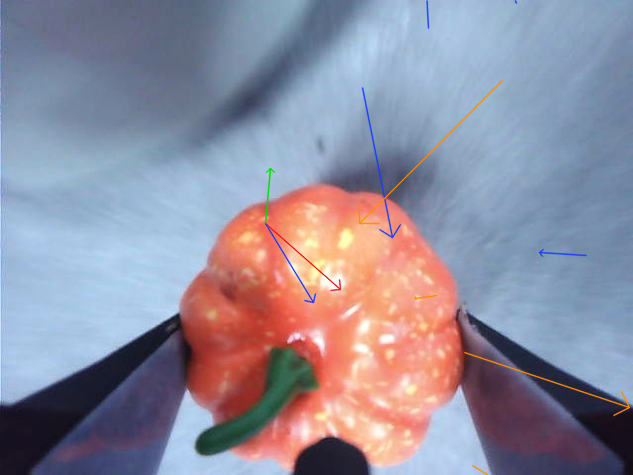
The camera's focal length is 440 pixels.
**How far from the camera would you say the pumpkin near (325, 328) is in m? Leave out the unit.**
0.096

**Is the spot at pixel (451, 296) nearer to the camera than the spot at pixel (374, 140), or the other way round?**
spot at pixel (451, 296)

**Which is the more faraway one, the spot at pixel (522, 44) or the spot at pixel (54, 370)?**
spot at pixel (54, 370)

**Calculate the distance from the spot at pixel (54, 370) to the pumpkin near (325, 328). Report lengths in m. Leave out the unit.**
0.170

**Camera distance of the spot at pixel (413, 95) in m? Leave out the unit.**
0.181

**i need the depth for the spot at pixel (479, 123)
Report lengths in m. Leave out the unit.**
0.179

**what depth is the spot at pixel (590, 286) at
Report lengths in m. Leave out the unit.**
0.178

